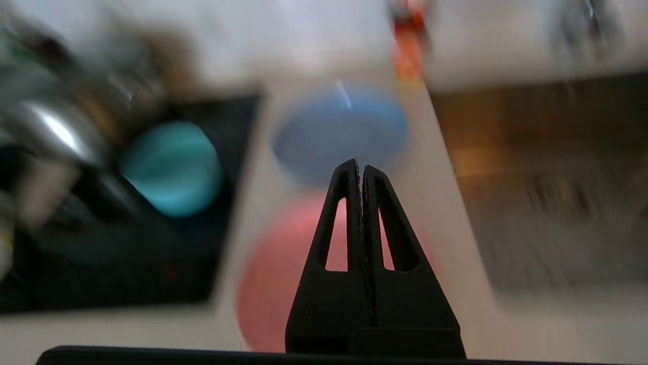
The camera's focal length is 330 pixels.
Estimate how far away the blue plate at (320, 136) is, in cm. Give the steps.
Real size ~ 20.2 cm
Edge pixels: (273, 148), (404, 116)
Size in pixels = sqrt((404 - 273)**2 + (148 - 116)**2) = 135 px
Depth = focal length * real size / size in pixels = 330 * 20.2 / 135 = 49.4 cm
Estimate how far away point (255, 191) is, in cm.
46.9
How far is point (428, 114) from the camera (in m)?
0.53
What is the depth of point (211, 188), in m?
0.45
